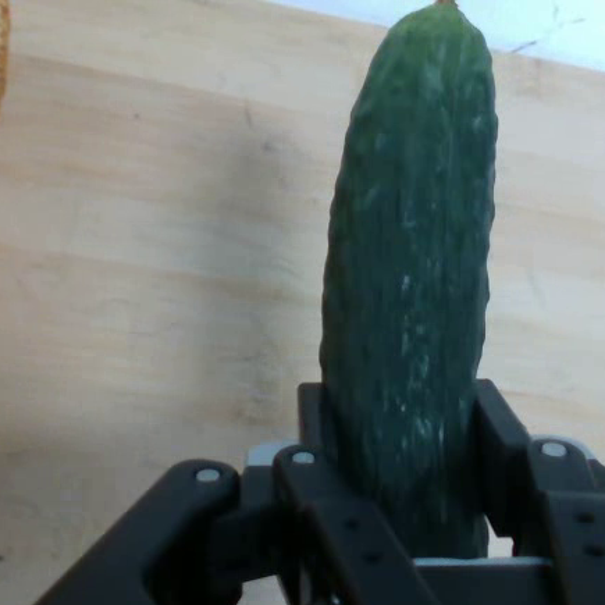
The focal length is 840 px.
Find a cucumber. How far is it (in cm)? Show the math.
Location: (415, 278)
Edges: (324, 276), (489, 281)
Apparent size = sqrt((489 - 324)**2 + (281 - 276)**2) = 165 px
Actual size ~ 3.4 cm
Distance from the camera = focal length * actual size / apparent size = 840 * 3.4 / 165 = 17.3 cm
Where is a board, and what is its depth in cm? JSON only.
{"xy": [135, 278], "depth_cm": 27.8}
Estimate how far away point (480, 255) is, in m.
0.171
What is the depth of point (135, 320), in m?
0.274
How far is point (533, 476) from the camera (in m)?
0.136
